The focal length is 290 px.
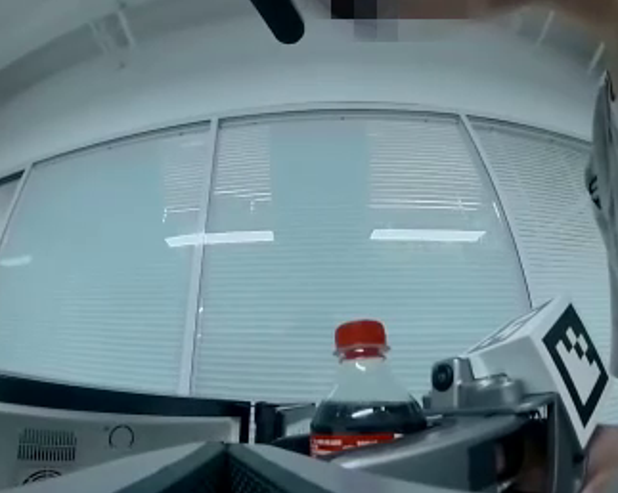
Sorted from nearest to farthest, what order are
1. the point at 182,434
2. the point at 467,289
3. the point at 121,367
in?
the point at 182,434, the point at 121,367, the point at 467,289

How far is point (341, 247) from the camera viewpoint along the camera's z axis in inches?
37.08

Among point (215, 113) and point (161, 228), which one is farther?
point (215, 113)

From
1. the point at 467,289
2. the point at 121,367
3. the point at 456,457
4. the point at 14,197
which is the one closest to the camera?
the point at 456,457

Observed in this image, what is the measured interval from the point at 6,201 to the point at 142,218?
1194 mm

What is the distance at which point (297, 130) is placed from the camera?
3.957 ft

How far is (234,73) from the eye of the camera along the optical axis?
140.9 cm

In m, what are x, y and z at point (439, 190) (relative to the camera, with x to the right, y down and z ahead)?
(0.475, -0.213, 1.090)

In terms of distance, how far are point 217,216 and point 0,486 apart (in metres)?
0.928

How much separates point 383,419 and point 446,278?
887 mm

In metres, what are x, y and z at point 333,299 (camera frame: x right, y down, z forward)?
(0.075, 0.151, 0.855)

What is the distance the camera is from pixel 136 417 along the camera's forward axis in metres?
0.211

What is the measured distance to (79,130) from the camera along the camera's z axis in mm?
1215

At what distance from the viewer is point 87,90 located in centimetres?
141.7

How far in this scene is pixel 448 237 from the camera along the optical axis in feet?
3.253

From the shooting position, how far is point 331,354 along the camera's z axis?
30.41 inches

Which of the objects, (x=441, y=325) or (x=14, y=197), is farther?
(x=14, y=197)

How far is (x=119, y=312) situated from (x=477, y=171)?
142.9 cm

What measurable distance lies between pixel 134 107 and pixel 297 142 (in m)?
0.876

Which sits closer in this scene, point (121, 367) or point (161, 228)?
point (121, 367)

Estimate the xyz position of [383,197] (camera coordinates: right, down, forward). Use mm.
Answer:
(259, -171, 1052)

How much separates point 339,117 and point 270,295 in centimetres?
84.3

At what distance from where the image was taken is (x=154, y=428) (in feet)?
1.203
